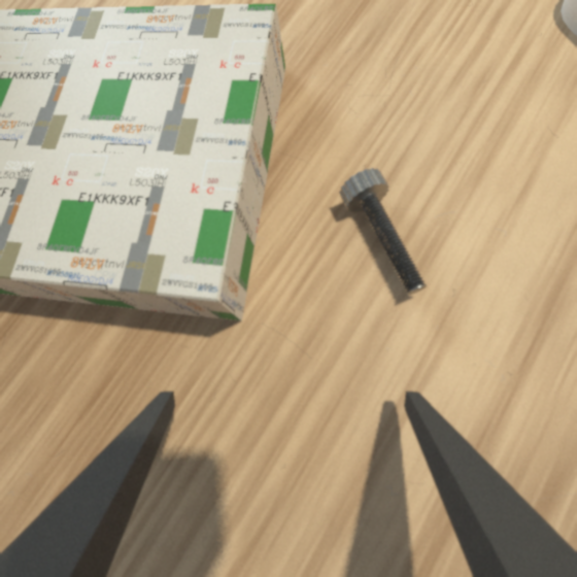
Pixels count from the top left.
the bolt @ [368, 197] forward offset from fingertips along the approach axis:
4.7cm.
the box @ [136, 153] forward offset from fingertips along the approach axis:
4.8cm.
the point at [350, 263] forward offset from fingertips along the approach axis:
4.5cm.
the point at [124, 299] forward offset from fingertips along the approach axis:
2.7cm.
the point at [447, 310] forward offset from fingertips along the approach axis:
2.8cm.
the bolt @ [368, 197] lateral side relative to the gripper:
Right.
